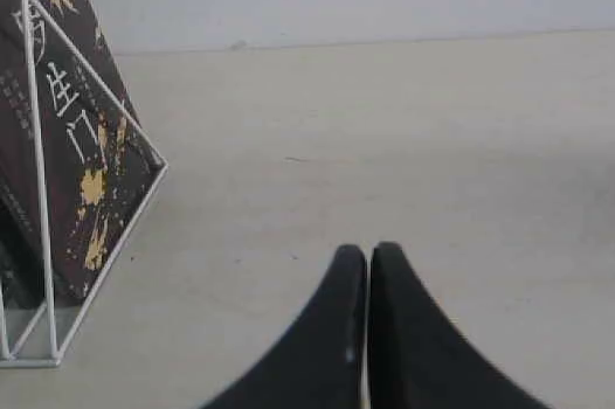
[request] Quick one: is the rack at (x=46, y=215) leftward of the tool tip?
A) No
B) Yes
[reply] B
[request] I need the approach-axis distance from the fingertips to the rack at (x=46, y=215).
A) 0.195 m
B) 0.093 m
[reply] A
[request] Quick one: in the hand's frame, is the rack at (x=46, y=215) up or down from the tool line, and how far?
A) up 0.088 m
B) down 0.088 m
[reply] B
